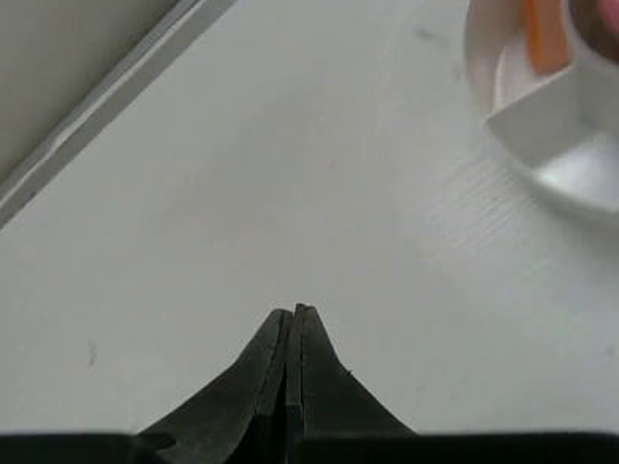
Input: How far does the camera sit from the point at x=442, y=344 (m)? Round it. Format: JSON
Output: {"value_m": 0.35}
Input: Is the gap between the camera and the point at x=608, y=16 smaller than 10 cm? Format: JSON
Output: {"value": false}
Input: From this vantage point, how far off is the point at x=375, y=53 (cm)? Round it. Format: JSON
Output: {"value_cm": 39}
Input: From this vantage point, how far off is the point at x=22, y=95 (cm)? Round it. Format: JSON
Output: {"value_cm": 49}
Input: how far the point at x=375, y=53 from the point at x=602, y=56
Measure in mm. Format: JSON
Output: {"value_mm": 185}
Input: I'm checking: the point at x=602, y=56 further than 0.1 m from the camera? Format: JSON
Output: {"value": true}
